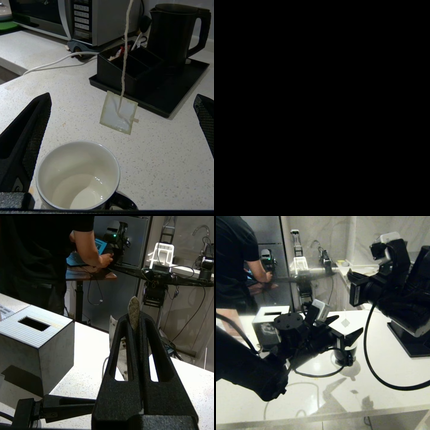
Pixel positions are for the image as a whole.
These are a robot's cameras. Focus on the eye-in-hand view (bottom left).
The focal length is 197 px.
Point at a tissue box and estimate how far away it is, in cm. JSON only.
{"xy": [30, 350], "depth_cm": 39.3}
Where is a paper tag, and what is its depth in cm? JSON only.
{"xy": [133, 308], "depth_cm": 12.3}
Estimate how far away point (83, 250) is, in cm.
98.9
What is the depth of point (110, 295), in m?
1.784
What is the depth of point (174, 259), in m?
1.856
